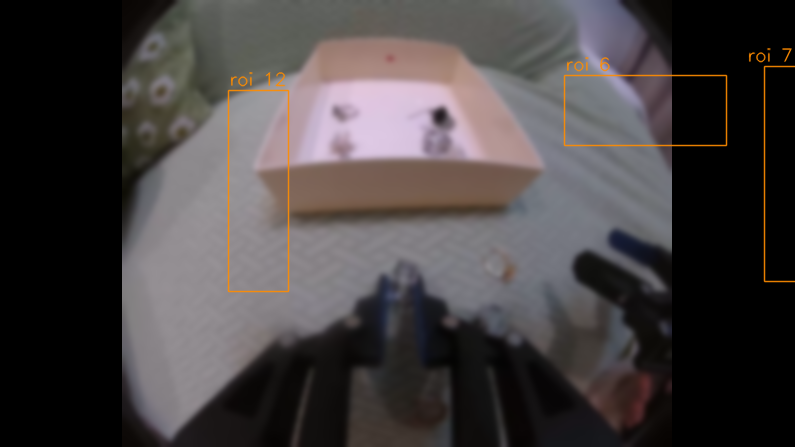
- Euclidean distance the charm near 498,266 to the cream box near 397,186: 9 cm
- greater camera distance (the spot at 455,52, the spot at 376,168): The spot at 455,52
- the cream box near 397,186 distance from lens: 12 cm
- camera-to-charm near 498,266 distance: 13 cm
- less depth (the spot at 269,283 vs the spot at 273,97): The spot at 269,283
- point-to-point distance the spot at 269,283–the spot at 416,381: 11 cm
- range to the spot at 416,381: 10 cm
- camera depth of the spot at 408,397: 9 cm
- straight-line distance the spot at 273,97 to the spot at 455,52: 23 cm
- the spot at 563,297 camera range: 12 cm
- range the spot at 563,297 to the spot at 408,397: 14 cm
